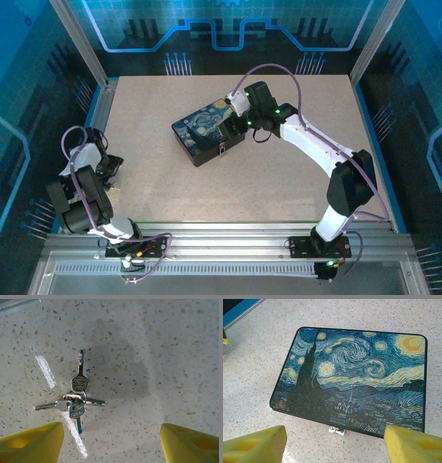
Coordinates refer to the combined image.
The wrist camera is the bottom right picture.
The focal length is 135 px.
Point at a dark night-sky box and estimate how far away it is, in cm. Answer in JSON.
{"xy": [360, 374], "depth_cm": 22.1}
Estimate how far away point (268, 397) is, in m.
0.34
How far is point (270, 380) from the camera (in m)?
0.35
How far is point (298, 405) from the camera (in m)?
0.22
